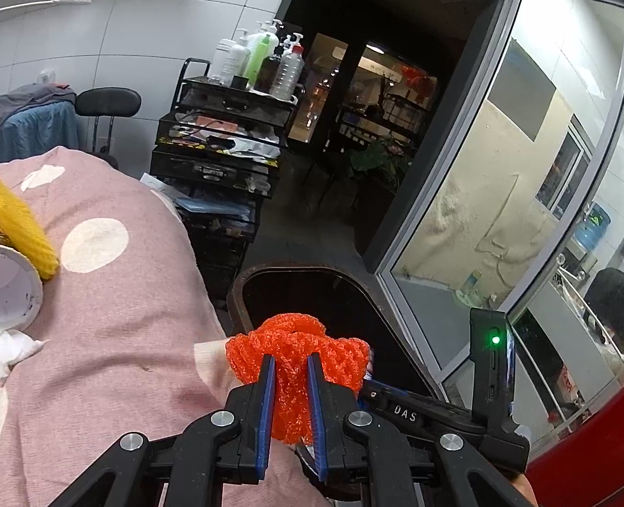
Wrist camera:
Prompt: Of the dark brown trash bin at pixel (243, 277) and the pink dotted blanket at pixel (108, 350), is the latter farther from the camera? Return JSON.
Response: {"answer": false}

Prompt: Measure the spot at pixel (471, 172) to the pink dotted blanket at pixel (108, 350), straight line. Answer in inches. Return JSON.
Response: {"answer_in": 70.0}

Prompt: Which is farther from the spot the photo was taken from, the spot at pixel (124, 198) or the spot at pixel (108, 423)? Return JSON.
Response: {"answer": "spot at pixel (124, 198)"}

